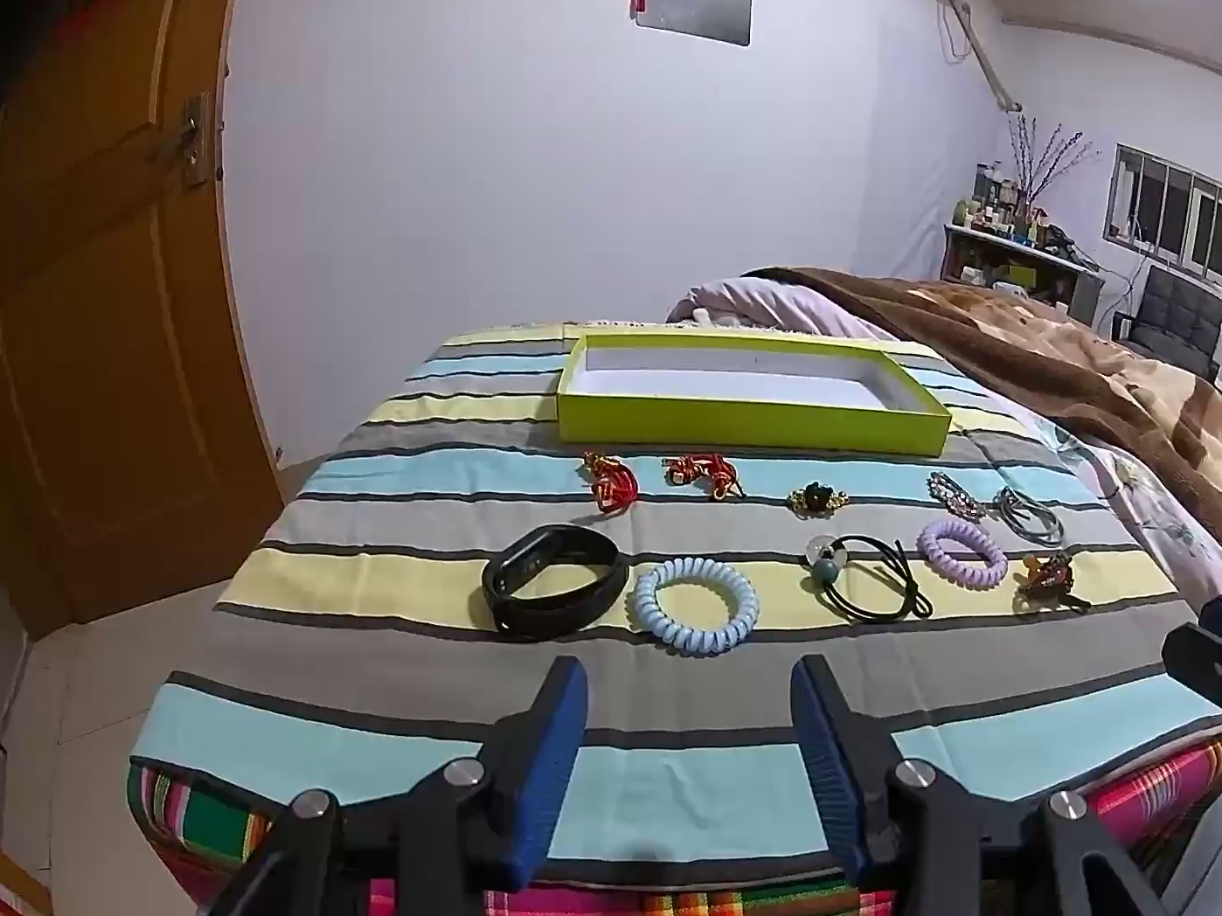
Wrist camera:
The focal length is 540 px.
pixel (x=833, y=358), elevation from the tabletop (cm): 2.0
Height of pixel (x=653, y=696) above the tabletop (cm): 0.0
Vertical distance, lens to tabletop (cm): 16.4
